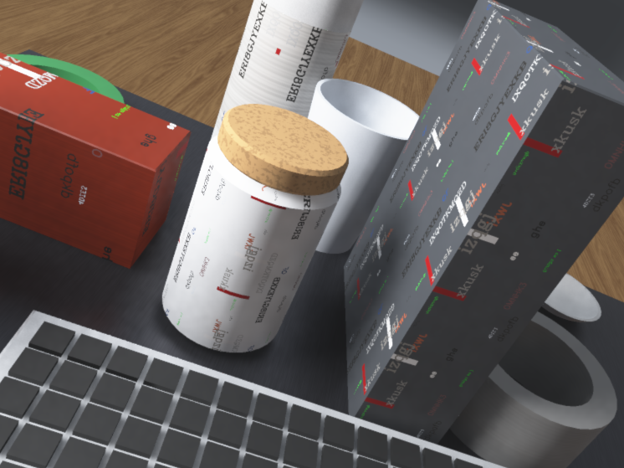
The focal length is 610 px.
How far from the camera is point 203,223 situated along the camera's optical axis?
314mm

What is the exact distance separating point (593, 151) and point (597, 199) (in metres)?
0.024

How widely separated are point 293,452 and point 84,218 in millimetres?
187

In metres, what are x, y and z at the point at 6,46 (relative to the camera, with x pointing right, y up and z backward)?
(-1.273, 0.780, -2.528)

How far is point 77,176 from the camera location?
0.353 meters

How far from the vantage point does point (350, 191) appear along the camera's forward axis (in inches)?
17.27

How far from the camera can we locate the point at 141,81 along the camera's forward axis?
2729mm

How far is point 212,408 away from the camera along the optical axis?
30.3 cm

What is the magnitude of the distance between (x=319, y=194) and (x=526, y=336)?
207 millimetres

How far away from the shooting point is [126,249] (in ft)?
1.229

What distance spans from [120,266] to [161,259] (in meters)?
0.029

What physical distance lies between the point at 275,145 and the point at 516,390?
0.195m

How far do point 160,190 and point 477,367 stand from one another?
213 mm

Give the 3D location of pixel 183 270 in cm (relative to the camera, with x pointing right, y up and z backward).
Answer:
(-7.0, -2.0, -33.4)

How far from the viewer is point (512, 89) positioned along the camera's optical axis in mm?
274

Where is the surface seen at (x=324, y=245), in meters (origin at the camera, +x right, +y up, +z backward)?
(0.009, -0.009, -0.473)

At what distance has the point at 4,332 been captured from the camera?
31.1 centimetres

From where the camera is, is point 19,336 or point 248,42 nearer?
point 19,336

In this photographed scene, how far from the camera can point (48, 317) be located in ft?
1.021
